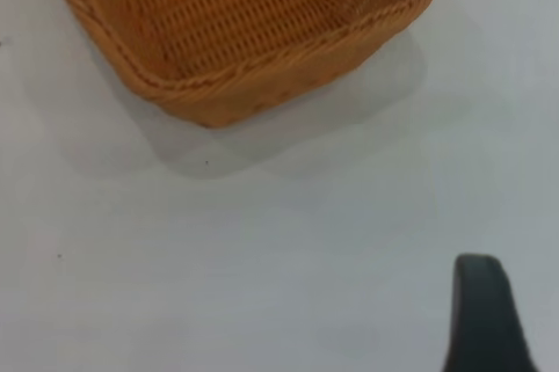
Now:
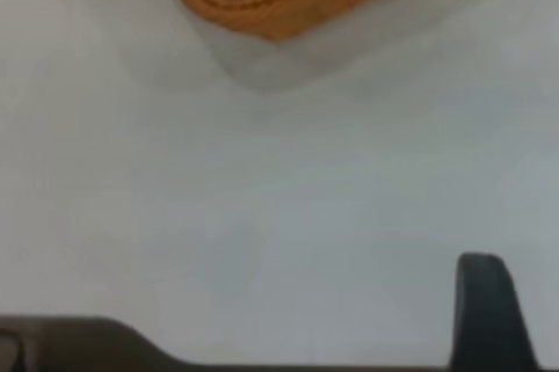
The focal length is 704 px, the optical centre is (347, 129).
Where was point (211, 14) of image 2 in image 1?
[152, 95]
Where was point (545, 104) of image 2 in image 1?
[469, 190]
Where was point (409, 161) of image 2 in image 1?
[342, 244]
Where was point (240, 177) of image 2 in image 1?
[172, 261]
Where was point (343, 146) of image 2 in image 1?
[277, 229]
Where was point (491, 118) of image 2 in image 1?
[419, 203]
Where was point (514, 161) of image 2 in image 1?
[442, 244]
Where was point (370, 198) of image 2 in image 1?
[303, 281]
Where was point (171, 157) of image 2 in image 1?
[101, 241]
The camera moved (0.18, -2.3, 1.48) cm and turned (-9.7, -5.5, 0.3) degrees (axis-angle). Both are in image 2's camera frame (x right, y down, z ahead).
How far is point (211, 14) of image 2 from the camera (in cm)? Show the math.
Match in image 1: (152, 95)
Lens distortion: small
Without the rotation = (152, 95) rotated by (9.7, 5.5, -0.3) degrees = (219, -24)
Disparity in y = -24 - 14 = -38 px
Pixels from centre = -24 - 129 = -153 px
Depth = (focal length × move down - pixels from centre × move ahead) / disparity = (704 × (-2.3) - (-153) × 1.48) / (-38) = (-1619.2 - (-226.44)) / (-38) = -1392.76 / (-38) = 36.7 cm
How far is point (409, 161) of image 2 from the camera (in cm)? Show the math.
Match in image 1: (342, 244)
Lens distortion: small
Without the rotation = (342, 244) rotated by (9.7, 5.5, -0.3) degrees = (410, 124)
Disparity in y = 124 - 161 = -37 px
Pixels from centre = 124 - 129 = -5 px
Depth = (focal length × move down - pixels from centre × move ahead) / disparity = (704 × (-2.3) - (-5) × 1.48) / (-37) = (-1619.2 - (-7.4)) / (-37) = -1611.8 / (-37) = 43.6 cm
